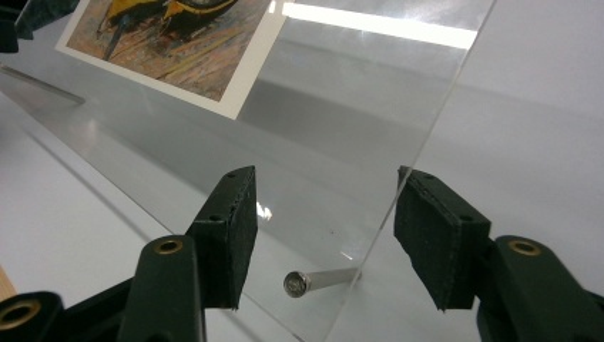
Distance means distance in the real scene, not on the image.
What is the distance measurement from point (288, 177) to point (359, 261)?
70 mm

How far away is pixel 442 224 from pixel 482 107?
0.549 feet

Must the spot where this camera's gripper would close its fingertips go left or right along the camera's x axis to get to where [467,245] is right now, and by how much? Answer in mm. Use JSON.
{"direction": "right", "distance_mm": 29}

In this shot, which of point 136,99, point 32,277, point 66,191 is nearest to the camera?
point 32,277

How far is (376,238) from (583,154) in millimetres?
128

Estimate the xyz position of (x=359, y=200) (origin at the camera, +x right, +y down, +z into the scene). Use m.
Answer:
(0.034, 0.017, 0.180)

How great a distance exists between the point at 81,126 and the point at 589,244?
363mm

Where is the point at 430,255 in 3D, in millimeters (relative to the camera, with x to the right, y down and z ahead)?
(34, 22, 81)

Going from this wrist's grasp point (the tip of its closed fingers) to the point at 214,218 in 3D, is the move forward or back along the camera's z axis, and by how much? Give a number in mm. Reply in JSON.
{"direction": "back", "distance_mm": 39}

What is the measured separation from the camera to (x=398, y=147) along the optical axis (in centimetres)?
19.8

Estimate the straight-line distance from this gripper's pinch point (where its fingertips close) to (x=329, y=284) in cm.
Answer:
6.2

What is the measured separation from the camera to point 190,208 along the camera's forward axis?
0.645 ft

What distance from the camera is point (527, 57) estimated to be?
22.9 centimetres

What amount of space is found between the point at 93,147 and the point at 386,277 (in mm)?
246

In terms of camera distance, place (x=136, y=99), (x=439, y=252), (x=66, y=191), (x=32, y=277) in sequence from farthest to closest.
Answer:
(x=136, y=99), (x=66, y=191), (x=32, y=277), (x=439, y=252)

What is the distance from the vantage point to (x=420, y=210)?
3.38 inches

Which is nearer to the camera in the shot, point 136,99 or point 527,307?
point 527,307

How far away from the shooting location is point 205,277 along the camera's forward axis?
7.2cm

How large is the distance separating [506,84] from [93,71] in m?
0.392

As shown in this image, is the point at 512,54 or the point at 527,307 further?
the point at 512,54

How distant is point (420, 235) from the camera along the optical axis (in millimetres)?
86

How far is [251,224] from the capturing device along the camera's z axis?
0.094 meters

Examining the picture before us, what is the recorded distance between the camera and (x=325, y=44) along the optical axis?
0.287m

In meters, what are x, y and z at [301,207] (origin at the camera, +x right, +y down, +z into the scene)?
(0.000, 0.022, 0.184)

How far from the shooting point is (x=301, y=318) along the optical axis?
146mm

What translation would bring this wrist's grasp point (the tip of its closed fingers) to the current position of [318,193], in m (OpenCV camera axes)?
(0.001, 0.007, 0.075)
